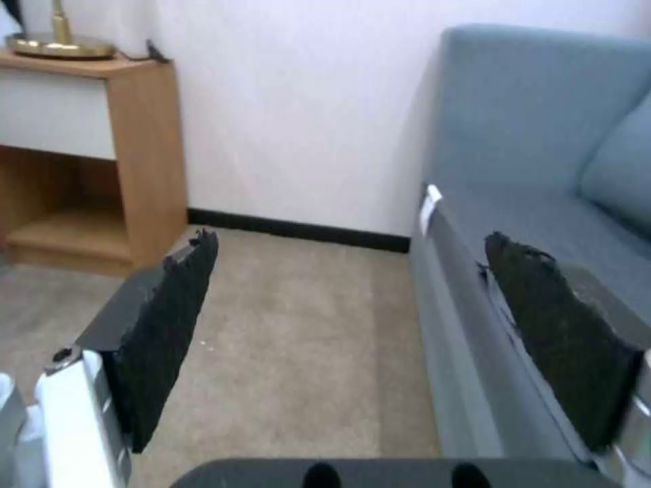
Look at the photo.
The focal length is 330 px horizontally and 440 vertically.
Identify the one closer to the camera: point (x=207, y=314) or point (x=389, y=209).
Point (x=207, y=314)
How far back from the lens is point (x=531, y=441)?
About 13.1 inches
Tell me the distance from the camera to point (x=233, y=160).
About 45.1 inches
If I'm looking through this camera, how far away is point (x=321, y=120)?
About 42.4 inches
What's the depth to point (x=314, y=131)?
About 42.9 inches
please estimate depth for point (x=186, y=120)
About 43.5 inches
